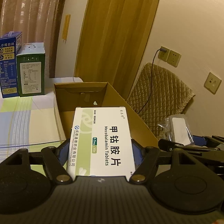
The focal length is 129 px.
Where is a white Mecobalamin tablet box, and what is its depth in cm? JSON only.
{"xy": [102, 138], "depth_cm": 13.9}
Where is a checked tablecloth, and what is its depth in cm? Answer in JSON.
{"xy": [7, 121], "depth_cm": 38.9}
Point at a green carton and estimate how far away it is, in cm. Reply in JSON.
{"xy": [31, 74], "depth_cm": 47.2}
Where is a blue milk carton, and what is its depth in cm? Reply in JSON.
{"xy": [9, 63], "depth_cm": 40.2}
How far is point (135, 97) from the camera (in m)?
0.91
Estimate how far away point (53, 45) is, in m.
1.26
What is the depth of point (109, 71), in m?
0.85
